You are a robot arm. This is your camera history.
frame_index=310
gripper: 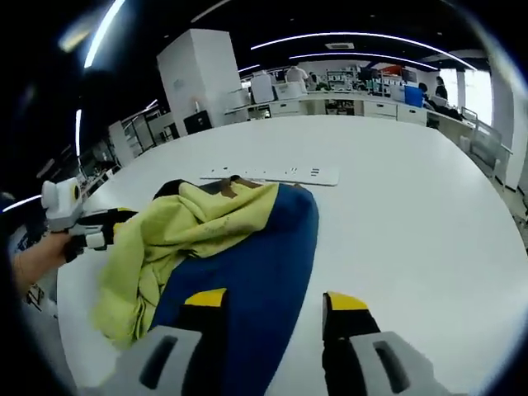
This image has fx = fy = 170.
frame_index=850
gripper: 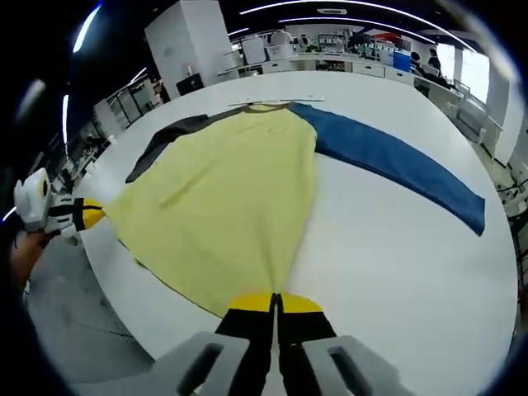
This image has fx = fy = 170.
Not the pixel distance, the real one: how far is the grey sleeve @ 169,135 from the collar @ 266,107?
roughly 0.275 m

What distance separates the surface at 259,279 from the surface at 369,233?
roughly 0.111 m

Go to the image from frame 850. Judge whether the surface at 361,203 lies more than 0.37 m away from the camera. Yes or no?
no

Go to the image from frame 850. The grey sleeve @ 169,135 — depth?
roughly 0.390 m

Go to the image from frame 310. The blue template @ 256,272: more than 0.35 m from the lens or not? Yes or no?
no

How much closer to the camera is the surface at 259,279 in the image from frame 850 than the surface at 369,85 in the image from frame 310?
3.456 m

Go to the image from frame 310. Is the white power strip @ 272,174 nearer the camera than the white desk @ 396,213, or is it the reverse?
the white desk

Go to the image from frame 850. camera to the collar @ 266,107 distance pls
roughly 0.375 m

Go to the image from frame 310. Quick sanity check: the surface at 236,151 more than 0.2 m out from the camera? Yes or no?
yes

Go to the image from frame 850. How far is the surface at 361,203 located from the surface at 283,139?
roughly 0.164 m

